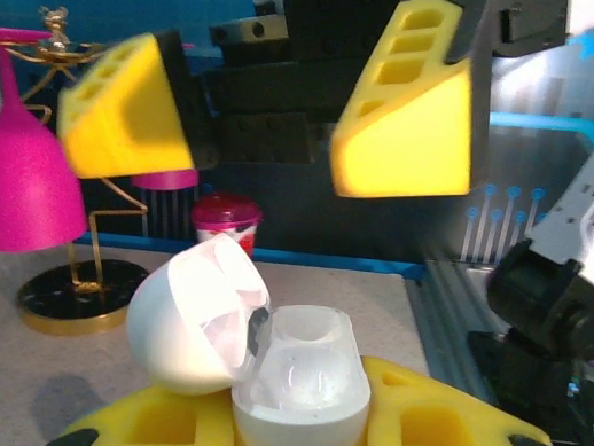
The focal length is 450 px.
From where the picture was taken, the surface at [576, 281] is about 350 mm away.
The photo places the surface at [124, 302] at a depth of 527 mm.
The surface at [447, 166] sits 109 mm from the camera.
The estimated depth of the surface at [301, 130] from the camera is 190 mm.
